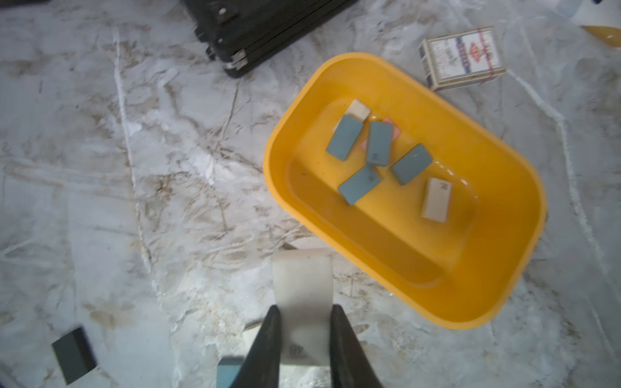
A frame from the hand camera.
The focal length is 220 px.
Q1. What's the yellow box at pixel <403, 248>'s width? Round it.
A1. 0.16 m

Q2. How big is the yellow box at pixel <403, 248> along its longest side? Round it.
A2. 0.24 m

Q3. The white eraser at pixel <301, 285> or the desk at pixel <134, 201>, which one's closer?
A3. The white eraser

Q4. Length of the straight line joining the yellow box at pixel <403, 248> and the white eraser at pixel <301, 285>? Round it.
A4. 0.20 m

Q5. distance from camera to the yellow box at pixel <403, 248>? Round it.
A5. 0.25 m

